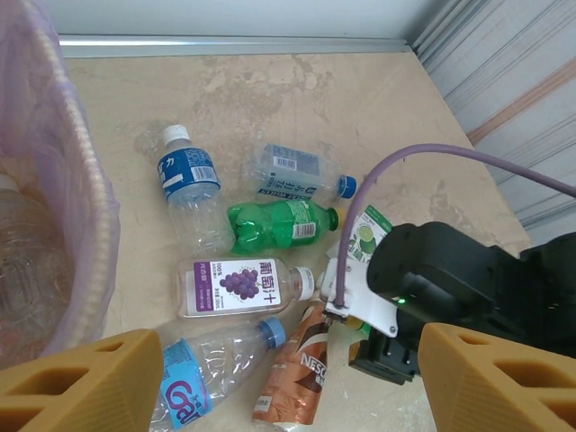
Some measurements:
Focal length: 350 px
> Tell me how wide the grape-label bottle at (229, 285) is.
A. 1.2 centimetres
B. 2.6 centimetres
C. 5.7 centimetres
C
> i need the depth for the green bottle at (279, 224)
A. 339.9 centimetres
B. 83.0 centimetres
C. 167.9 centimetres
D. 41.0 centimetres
D
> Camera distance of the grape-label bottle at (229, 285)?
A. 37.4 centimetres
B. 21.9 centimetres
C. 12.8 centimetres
A
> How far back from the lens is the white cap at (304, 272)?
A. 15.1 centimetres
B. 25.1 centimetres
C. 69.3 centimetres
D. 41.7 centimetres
D
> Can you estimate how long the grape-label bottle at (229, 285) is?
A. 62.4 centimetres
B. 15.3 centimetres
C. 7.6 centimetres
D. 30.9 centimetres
B
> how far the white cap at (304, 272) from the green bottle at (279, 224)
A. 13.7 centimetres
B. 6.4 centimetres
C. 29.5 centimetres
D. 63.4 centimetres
B
